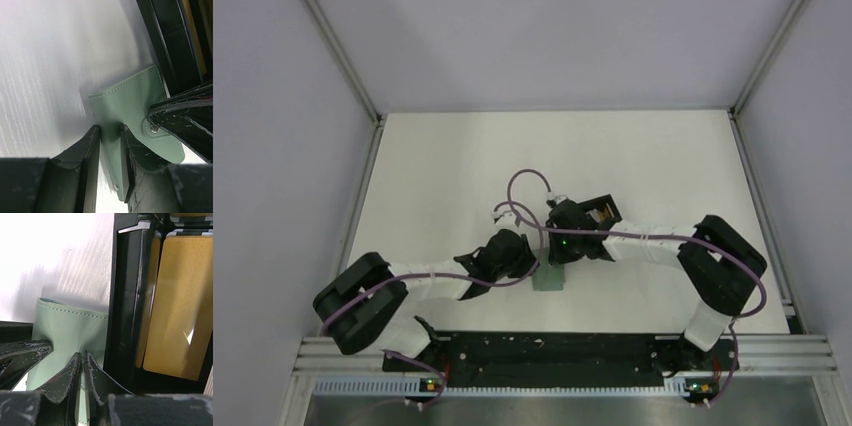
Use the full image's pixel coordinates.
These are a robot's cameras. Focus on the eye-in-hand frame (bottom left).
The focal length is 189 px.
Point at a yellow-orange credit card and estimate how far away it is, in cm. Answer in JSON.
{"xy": [189, 304], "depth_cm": 11.2}
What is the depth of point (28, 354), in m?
0.144
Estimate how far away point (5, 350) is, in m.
0.129
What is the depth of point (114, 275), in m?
0.104
